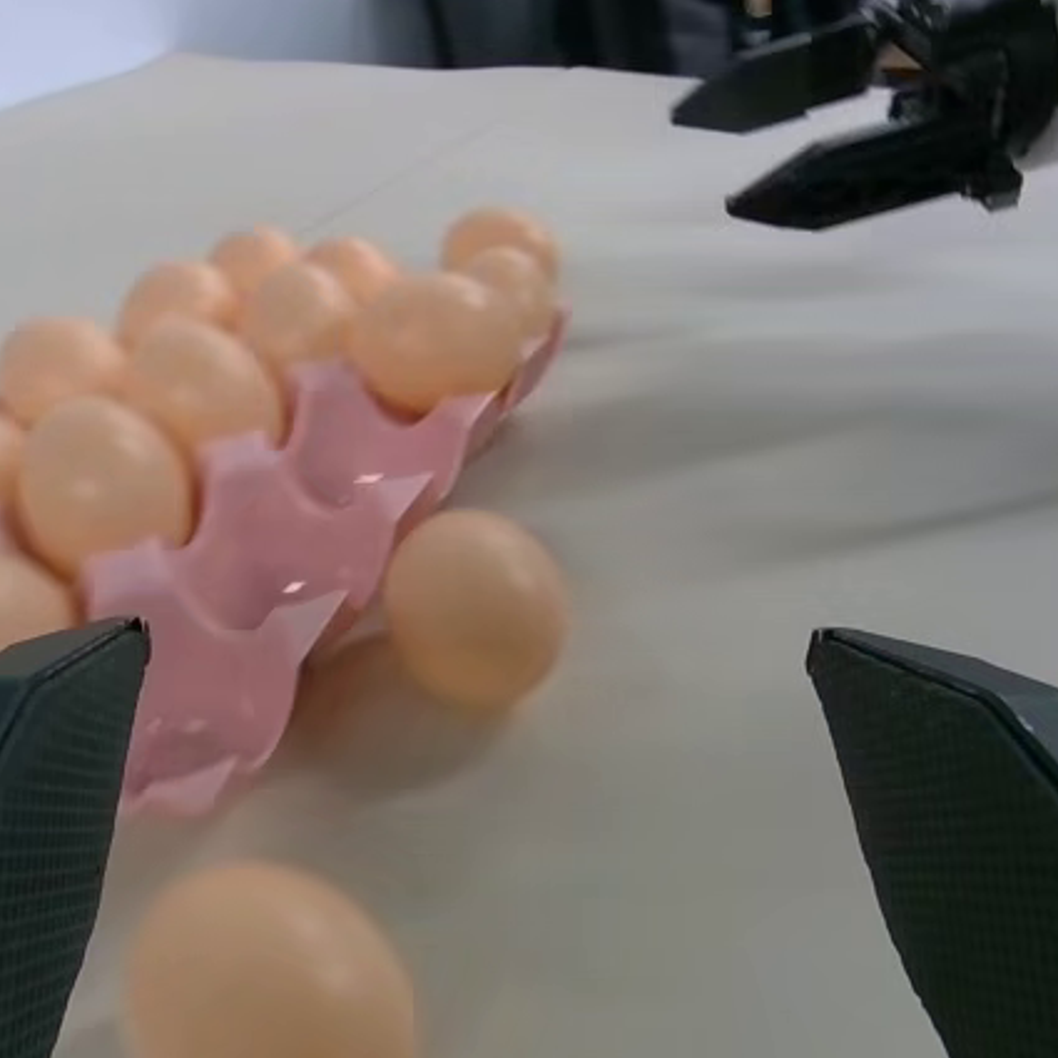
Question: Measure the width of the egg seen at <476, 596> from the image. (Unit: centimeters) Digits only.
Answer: 4.6

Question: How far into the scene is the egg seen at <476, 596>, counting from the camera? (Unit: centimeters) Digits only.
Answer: 22.0

